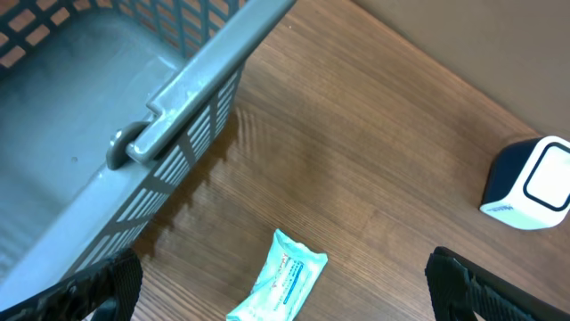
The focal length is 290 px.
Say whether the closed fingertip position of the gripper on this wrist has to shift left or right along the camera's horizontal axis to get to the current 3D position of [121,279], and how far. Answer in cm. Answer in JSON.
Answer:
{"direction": "left", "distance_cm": 4.7}

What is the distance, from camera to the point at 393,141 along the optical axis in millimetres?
447

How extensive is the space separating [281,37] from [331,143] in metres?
0.18

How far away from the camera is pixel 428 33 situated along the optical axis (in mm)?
464

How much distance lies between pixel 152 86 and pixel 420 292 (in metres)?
0.46

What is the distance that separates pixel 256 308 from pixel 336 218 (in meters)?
0.16

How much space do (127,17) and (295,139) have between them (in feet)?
0.89

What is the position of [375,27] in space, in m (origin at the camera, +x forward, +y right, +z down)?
(0.485, 0.152, -0.226)

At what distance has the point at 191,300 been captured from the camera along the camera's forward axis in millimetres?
352

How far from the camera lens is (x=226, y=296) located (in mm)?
360

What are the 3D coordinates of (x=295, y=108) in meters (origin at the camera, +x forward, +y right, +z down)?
(0.428, 0.015, -0.078)

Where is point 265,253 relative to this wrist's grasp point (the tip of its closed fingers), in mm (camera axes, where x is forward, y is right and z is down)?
(284, -25, 87)

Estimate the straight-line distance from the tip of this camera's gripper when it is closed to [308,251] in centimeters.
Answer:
29.2

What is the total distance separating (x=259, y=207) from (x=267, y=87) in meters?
0.17

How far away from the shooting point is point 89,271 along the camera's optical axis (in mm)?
75

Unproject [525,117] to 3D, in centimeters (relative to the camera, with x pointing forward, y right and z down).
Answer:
(49.6, 41.6, -7.6)

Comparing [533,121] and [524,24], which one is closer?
[524,24]

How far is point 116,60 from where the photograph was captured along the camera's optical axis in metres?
0.36

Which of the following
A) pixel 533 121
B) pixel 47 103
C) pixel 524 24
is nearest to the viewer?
pixel 47 103

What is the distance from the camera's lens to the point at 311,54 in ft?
1.48

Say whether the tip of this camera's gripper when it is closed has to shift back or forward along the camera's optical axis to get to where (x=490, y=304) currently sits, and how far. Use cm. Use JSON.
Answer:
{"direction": "back", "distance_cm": 2.9}

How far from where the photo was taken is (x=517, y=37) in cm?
39.4

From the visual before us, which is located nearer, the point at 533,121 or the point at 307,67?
the point at 307,67

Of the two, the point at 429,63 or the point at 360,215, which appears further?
the point at 429,63

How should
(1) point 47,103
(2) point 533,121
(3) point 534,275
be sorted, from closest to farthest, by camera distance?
(1) point 47,103 → (3) point 534,275 → (2) point 533,121

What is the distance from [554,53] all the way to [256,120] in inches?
16.38

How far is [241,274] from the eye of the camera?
368 millimetres
